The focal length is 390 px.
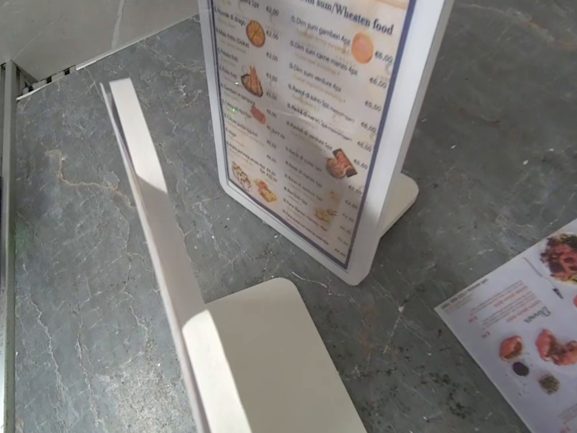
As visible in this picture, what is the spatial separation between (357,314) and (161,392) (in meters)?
0.168

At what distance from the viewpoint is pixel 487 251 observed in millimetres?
315

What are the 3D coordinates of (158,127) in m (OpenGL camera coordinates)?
(-0.153, 0.094, -0.450)

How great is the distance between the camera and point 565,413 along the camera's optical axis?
0.821ft

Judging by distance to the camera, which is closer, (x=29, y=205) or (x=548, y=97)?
(x=548, y=97)

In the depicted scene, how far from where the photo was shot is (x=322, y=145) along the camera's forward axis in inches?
10.26

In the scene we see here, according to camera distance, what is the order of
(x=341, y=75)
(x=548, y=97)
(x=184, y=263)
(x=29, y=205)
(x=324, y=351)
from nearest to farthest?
(x=184, y=263)
(x=341, y=75)
(x=324, y=351)
(x=548, y=97)
(x=29, y=205)

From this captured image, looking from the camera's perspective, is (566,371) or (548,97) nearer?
(566,371)

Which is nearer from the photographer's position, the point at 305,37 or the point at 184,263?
the point at 184,263

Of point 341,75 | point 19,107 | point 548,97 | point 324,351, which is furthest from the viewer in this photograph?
point 19,107

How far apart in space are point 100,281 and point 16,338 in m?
0.091

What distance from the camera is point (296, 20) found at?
0.743 feet

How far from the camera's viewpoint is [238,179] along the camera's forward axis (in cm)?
35.5

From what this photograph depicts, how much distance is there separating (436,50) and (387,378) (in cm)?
19.9

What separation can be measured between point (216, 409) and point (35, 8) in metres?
0.663

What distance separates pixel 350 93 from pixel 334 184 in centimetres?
6.3

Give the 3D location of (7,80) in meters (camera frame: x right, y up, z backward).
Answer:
(-0.413, 0.183, -0.554)

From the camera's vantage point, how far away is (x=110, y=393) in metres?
0.299

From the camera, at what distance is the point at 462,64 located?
1.377ft

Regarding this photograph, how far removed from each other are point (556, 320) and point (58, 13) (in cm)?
68.8

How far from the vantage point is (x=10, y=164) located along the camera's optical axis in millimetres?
460

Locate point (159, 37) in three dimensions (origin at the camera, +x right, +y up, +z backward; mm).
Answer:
(-179, 226, -540)

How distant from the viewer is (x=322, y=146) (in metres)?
0.260
